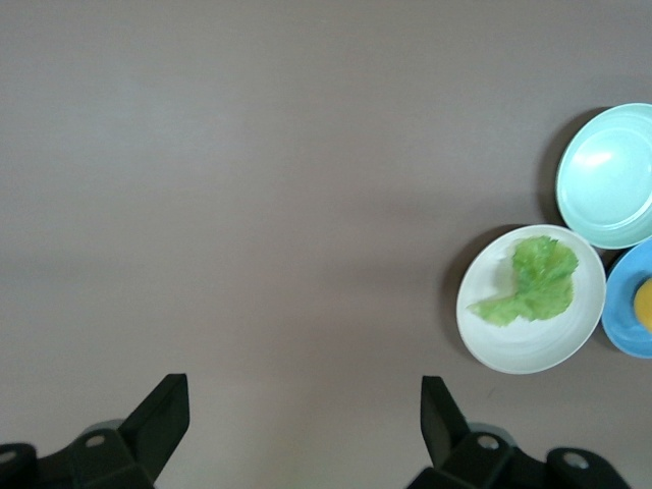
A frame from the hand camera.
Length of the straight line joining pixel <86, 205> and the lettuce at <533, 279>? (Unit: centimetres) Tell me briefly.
Pixel <86, 205> and the lettuce at <533, 279> are 62.3 centimeters apart.

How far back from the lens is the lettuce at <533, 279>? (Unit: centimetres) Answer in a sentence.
The range from the camera to the lettuce at <533, 279> is 56.9 centimeters.

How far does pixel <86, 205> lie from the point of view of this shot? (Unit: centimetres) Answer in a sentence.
The distance between the camera and pixel <86, 205> comes out to 51.0 centimeters.

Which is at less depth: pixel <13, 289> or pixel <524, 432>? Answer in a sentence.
For pixel <13, 289> versus pixel <524, 432>, closer to the camera is pixel <13, 289>.

